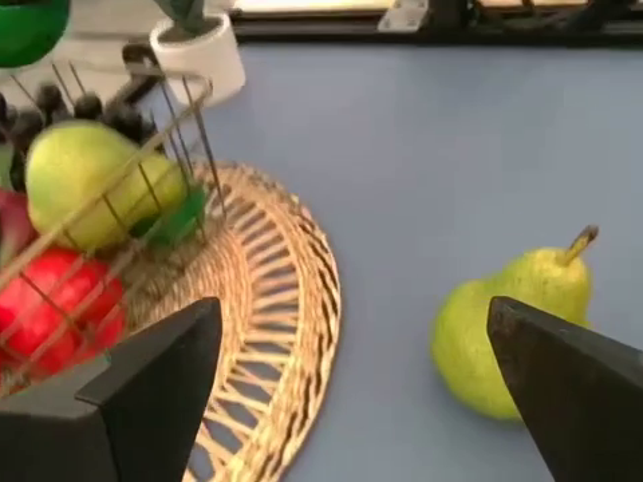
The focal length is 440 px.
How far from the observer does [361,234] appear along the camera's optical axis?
341mm

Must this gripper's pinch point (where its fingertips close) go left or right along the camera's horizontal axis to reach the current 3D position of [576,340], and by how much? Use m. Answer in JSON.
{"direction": "right", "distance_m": 0.038}

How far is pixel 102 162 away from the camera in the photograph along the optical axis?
9.93 inches

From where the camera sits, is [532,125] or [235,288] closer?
[235,288]

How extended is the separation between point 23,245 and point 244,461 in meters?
0.200

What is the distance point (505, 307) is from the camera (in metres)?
0.098

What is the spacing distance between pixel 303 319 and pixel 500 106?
0.937 ft

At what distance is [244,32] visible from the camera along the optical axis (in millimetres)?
599

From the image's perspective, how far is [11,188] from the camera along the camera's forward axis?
26.4 centimetres

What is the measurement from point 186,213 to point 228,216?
0.065m

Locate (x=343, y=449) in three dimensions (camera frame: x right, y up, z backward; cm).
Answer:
(1.2, -11.7, -24.0)

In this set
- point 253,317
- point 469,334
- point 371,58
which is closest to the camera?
point 469,334

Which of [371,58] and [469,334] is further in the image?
[371,58]

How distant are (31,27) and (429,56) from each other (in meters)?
0.399

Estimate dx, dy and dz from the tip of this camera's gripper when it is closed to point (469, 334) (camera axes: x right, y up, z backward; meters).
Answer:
(0.065, -0.026, -0.104)

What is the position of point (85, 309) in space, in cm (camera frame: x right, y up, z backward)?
(-14.1, -4.1, -25.4)

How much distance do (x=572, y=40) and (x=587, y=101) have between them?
99 mm

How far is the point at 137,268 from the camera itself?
34.1 centimetres

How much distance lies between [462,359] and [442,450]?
5.9 cm

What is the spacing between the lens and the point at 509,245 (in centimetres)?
31.3

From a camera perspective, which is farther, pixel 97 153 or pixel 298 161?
pixel 298 161

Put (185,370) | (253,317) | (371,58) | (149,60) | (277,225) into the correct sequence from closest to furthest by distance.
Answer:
(185,370)
(253,317)
(277,225)
(371,58)
(149,60)

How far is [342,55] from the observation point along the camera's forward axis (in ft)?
1.744

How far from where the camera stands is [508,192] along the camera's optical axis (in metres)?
0.346

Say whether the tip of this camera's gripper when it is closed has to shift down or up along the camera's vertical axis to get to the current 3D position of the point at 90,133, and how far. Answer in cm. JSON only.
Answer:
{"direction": "up", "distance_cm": 8.5}

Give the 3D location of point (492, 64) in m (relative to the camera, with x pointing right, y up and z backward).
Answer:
(0.182, 0.187, -0.463)

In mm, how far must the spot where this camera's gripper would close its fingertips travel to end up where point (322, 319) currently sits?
183
